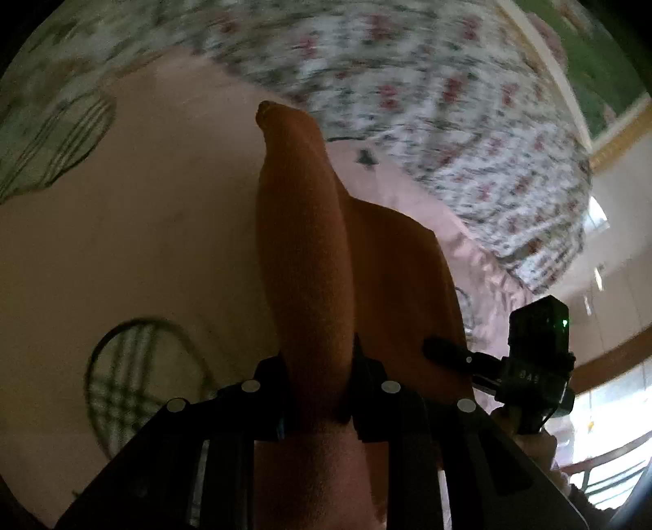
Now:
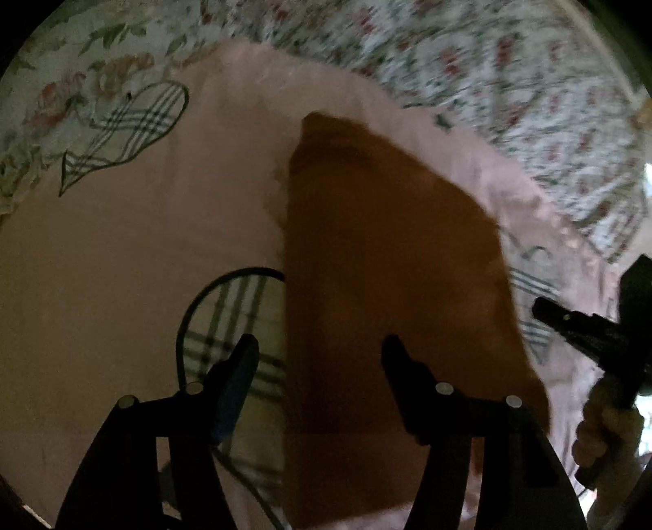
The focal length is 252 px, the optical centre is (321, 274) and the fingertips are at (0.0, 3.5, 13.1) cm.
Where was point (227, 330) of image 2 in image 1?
[126, 377]
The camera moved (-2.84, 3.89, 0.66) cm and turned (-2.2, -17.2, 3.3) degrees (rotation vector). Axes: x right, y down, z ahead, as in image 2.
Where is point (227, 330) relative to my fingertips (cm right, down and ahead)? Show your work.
In image 1: (126, 377)
Lens distortion: too large to triangulate
Depth by eye ≈ 16.7 cm
Right of the camera ≈ -6.6 cm
Down from the camera ≈ 3.9 cm
From the fingertips = (right, down, depth) - fingertips = (-6.6, 3.9, 16.7) - (0.0, 3.5, 13.1) = (-6.6, 0.4, 3.6) cm
Between the fingers? no
